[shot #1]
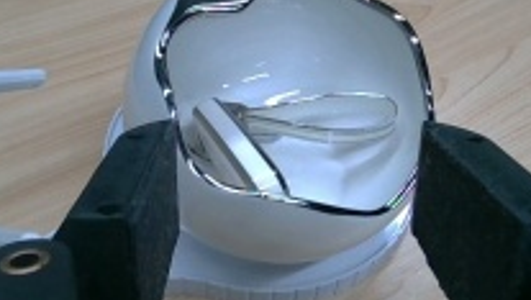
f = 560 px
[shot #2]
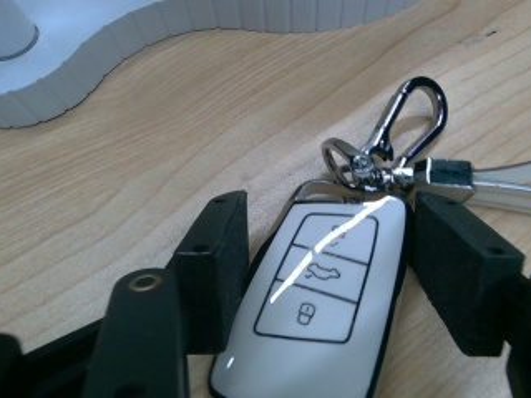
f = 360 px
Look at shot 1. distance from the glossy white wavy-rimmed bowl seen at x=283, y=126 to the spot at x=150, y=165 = 18 cm.
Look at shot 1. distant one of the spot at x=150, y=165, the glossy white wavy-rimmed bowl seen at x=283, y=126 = The glossy white wavy-rimmed bowl seen at x=283, y=126.
